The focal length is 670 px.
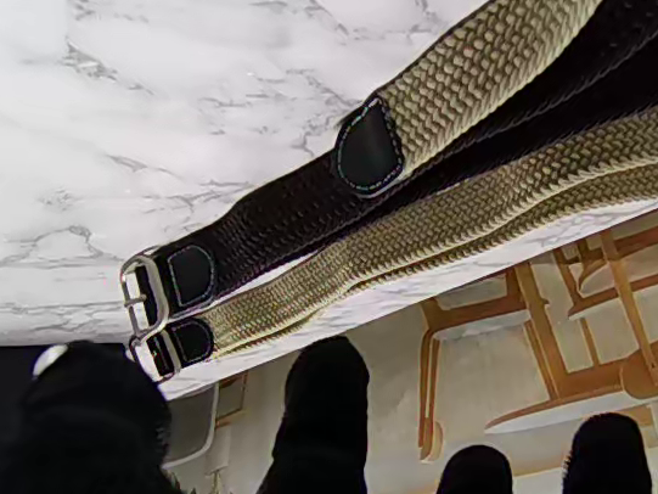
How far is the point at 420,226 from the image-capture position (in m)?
0.359

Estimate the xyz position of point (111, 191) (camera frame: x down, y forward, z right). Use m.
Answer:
(-0.022, 0.301, -0.089)

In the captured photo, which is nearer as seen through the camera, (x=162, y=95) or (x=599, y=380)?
(x=162, y=95)

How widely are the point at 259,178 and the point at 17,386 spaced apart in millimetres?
302

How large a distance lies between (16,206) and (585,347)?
0.553 metres

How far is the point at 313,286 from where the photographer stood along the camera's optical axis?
42.1cm

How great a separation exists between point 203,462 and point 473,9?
91.8cm

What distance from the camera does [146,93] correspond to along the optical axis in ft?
0.783

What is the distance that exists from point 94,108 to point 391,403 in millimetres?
610

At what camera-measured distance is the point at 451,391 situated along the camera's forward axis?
29.29 inches

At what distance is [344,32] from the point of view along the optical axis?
223 mm

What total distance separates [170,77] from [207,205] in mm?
103

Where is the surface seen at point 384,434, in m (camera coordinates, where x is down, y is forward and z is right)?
(0.226, 0.780, 0.068)

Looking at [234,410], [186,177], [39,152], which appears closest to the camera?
[39,152]

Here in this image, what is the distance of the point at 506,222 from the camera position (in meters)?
0.323

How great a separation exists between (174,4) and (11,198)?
135 millimetres

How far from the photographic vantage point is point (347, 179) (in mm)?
280

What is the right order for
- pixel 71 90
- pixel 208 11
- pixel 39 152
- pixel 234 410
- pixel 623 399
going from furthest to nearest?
pixel 234 410, pixel 623 399, pixel 39 152, pixel 71 90, pixel 208 11

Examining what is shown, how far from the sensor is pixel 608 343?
653mm

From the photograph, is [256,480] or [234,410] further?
[234,410]

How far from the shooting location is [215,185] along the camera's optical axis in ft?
1.022

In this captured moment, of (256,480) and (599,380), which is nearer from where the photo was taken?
(599,380)

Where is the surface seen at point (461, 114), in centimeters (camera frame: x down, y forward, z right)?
(-4.4, 22.4, 4.5)
